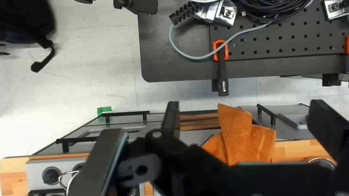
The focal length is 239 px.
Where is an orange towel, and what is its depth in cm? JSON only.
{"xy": [245, 137], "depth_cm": 64.6}
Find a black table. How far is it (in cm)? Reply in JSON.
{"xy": [180, 70], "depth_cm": 58.0}
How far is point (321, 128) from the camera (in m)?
0.15
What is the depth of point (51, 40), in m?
1.16
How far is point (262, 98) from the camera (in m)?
1.32
